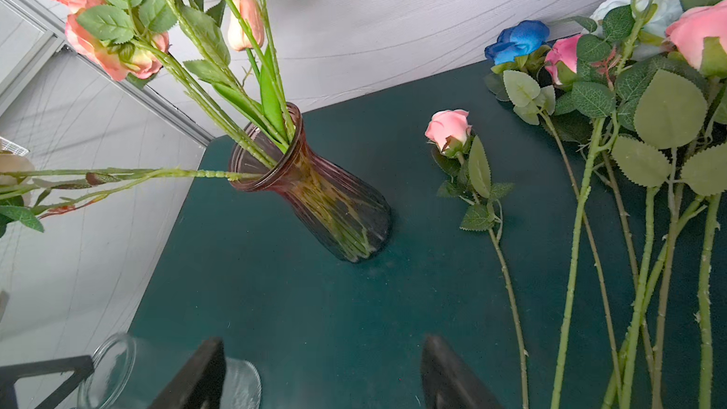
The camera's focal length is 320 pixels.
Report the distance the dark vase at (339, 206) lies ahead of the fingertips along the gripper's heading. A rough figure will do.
253 mm
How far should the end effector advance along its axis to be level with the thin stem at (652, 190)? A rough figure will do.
181 mm
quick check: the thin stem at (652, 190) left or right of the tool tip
right
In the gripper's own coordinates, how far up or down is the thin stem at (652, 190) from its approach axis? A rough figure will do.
down by 53 mm
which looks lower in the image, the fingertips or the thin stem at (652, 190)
the fingertips
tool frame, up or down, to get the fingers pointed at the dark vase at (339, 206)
down
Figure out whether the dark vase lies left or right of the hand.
right
